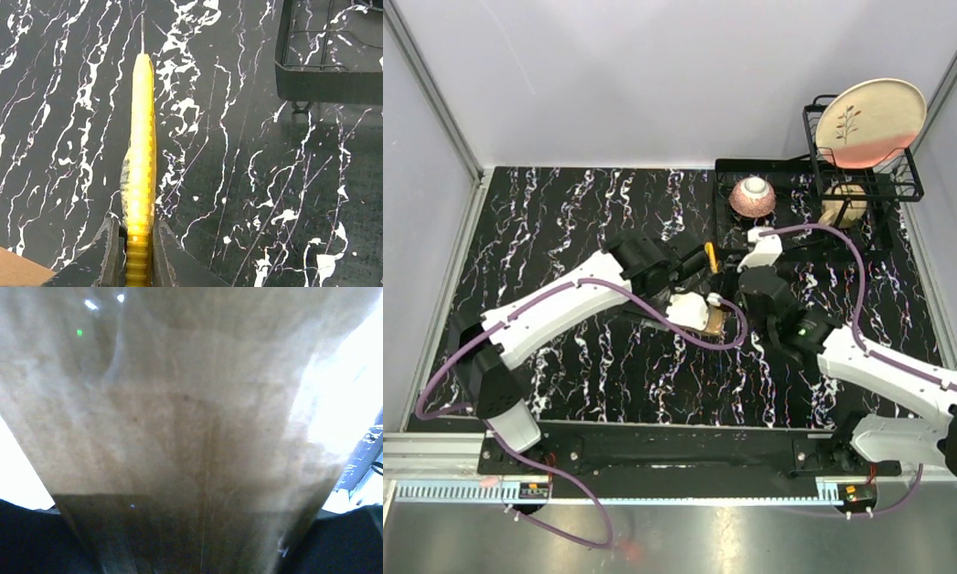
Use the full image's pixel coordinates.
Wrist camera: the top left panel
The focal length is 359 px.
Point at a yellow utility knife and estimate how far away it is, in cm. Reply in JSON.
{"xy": [139, 123], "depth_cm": 13.9}
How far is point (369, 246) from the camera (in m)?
0.275
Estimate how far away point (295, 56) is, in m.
0.346
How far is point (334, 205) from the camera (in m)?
0.293
